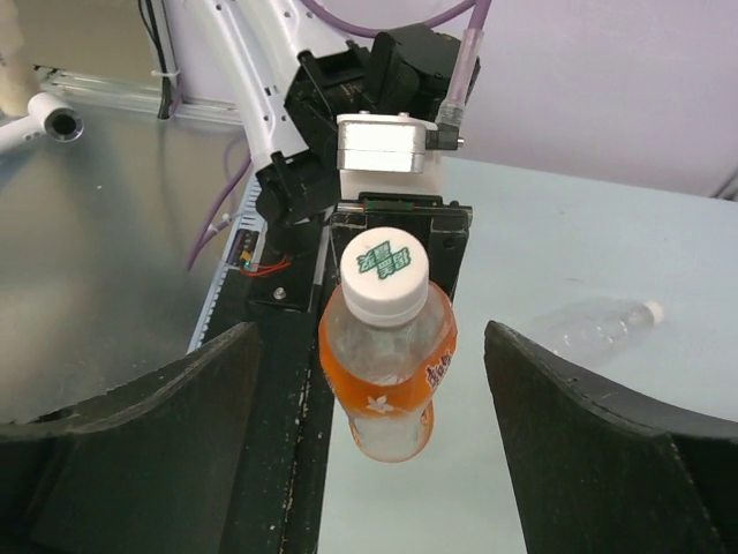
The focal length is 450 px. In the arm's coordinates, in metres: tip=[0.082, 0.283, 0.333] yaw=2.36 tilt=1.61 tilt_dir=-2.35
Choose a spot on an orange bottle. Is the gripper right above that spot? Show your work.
Orange bottle: at (388, 323)
Where the gripper would land: (321, 541)
Gap right in the image ≈ 0.007 m
Gap up in the image ≈ 0.007 m
Image right, in the arm's axes = (cos(yaw), sin(yaw)) = (cos(2.36), sin(2.36)) = (-0.710, 0.704)
Image up, in the arm's axes = (-sin(yaw), cos(yaw)) = (-0.704, -0.710)
Move = gap right × image right + gap up × image up = 0.007 × (-0.710, 0.704) + 0.007 × (-0.704, -0.710) = (-0.010, 0.000) m
New position = tip + move = (0.082, 0.283) + (-0.010, 0.000) = (0.072, 0.283) m
Distance to move = √((-0.010)² + 0.000²) = 0.010 m
Lined up (within 0.02 m)? 0.010 < 0.02, so yes
